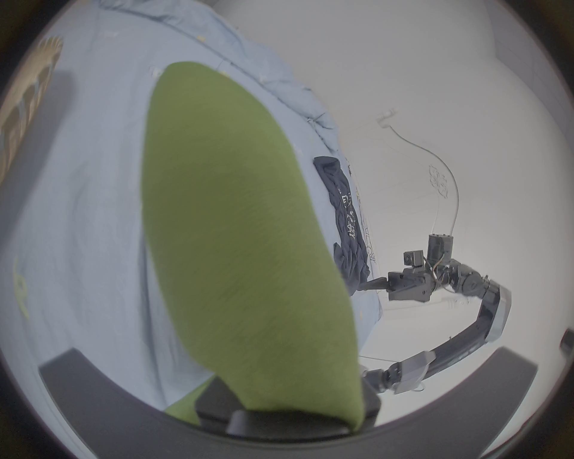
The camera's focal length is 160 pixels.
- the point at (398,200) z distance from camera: 82.3 centimetres
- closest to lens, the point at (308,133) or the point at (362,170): the point at (308,133)
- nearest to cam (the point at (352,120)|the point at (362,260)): the point at (362,260)
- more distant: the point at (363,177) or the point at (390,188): the point at (363,177)
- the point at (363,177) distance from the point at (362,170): 6.1 centimetres
